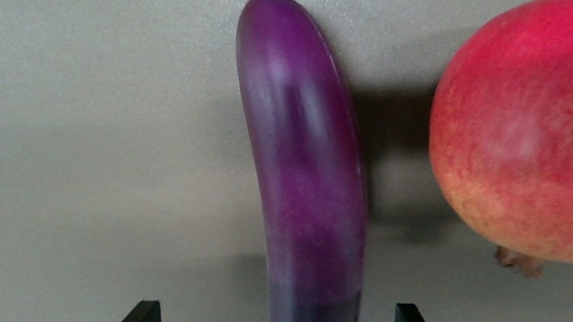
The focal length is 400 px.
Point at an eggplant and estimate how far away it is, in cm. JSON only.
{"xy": [308, 217], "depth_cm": 14.0}
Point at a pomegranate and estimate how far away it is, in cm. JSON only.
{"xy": [542, 125], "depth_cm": 9.4}
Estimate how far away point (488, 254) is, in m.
0.169
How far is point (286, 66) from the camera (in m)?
0.131
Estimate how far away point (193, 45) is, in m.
0.165
